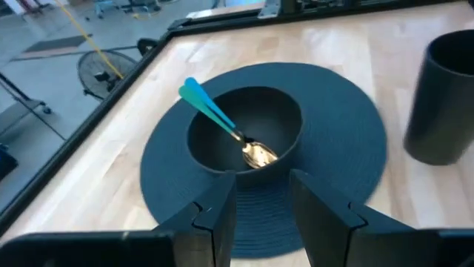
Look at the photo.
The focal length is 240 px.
estimated depth of the matte black bowl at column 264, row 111: 34 centimetres.
fingertip distance (the green handle at column 188, row 93): 24 centimetres.
sideways alignment to the dark cup at column 440, row 132: 19 centimetres right.
